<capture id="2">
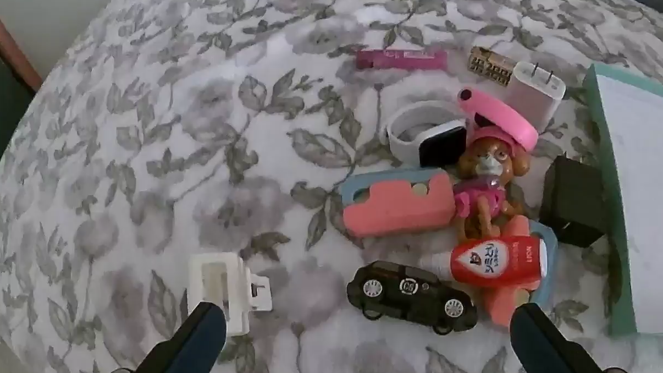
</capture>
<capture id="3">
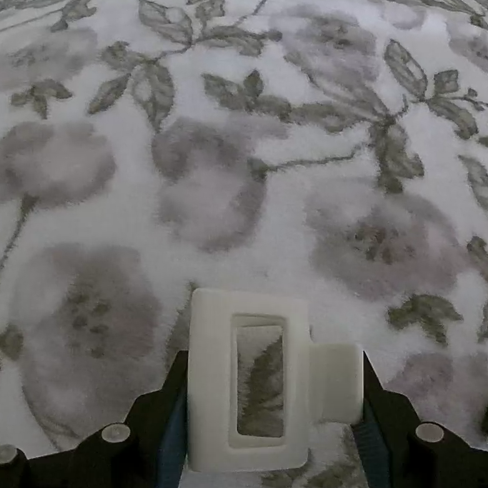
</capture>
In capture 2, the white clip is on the left.
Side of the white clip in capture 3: right.
